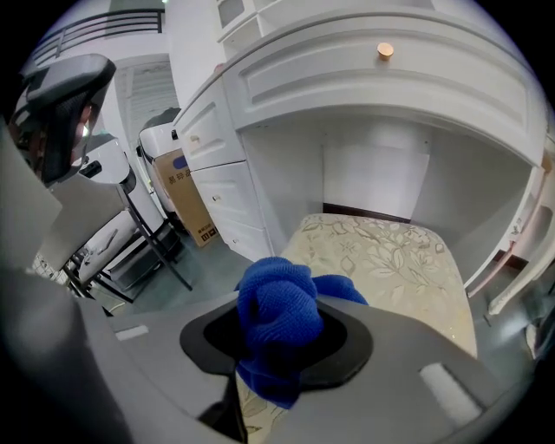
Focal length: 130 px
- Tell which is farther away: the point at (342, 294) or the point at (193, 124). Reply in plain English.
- In terms of distance to the camera, between the point at (342, 294) and the point at (193, 124) the larger belongs to the point at (193, 124).
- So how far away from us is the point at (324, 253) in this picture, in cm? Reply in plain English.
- Along the camera's viewing axis, the point at (324, 253) is 14.9 cm out.
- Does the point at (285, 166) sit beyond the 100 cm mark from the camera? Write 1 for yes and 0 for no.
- 0
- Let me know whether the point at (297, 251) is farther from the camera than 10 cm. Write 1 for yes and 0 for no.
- 1
